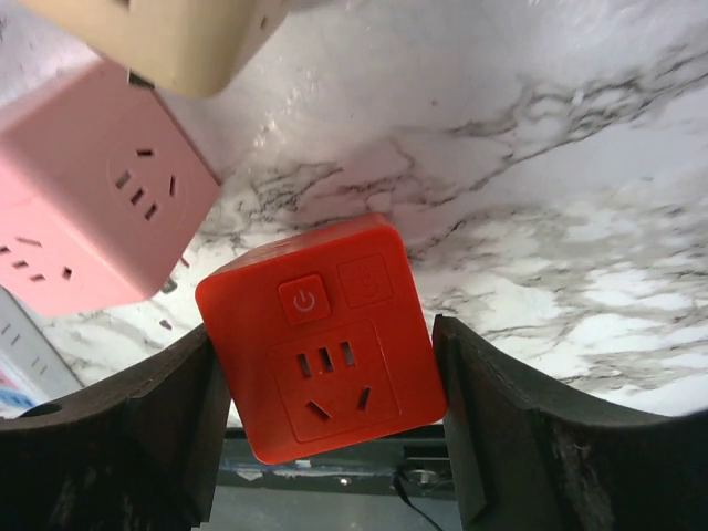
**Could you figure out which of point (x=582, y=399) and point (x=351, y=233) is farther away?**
point (x=351, y=233)

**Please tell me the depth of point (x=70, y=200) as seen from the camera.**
around 11.5 cm

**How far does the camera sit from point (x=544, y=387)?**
around 8.2 cm

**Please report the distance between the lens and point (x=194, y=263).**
around 21.7 cm

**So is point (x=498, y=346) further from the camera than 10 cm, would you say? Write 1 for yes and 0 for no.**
1

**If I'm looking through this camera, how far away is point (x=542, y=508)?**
around 6.5 cm

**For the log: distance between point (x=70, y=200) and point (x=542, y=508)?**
around 12.8 cm

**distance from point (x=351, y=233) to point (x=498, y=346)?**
around 13.9 cm

